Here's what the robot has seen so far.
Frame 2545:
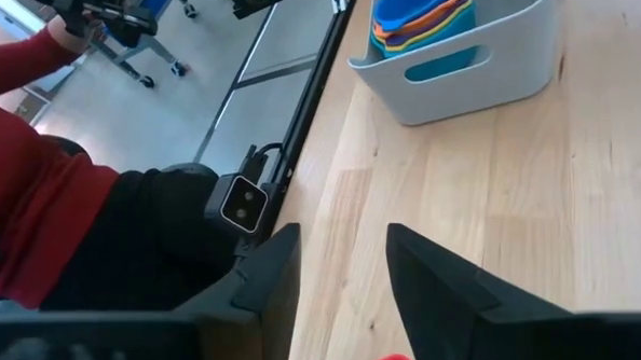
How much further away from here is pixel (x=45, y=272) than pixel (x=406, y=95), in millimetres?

294

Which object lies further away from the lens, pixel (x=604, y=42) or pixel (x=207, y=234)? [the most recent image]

pixel (x=207, y=234)

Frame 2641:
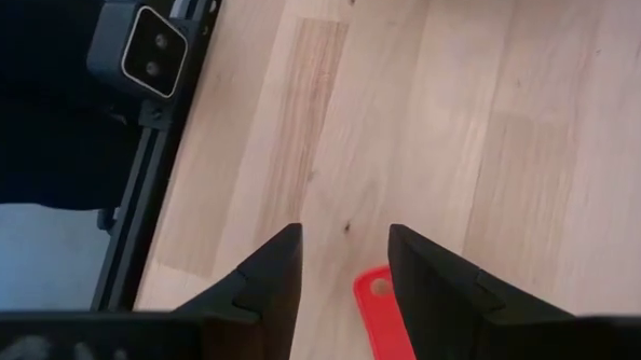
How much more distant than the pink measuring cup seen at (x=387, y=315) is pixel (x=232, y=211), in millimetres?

29

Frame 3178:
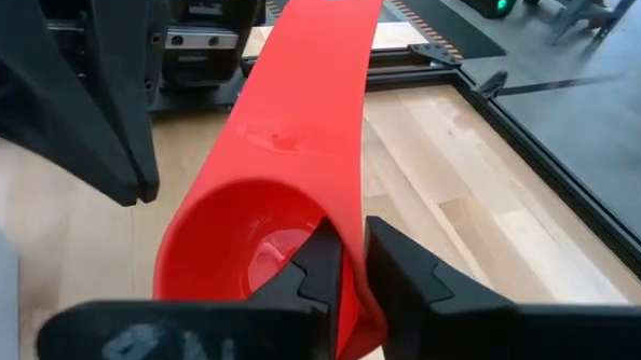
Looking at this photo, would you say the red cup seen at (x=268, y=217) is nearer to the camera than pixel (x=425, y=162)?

yep

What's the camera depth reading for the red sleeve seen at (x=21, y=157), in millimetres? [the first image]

551

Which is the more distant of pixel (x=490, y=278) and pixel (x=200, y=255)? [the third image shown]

pixel (x=490, y=278)

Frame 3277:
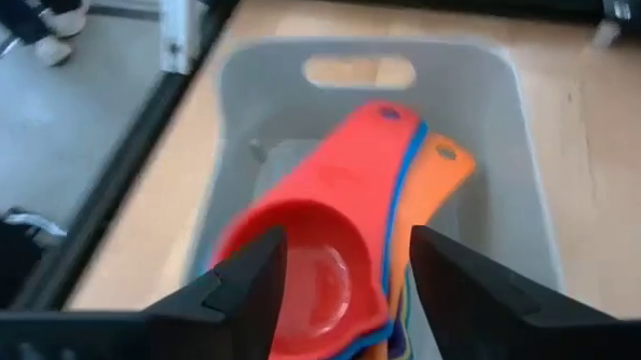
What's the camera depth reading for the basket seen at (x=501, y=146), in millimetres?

147

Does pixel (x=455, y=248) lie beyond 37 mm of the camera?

yep

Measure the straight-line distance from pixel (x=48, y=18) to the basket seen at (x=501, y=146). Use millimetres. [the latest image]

1940

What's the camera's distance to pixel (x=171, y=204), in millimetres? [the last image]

217

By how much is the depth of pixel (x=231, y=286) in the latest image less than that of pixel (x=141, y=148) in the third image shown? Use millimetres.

45

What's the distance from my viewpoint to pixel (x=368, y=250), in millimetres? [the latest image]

115

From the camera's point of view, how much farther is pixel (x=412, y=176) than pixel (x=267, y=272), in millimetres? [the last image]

64

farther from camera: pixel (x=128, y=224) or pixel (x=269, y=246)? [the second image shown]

pixel (x=128, y=224)

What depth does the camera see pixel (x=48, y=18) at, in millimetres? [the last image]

1461

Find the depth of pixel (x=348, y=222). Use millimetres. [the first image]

285

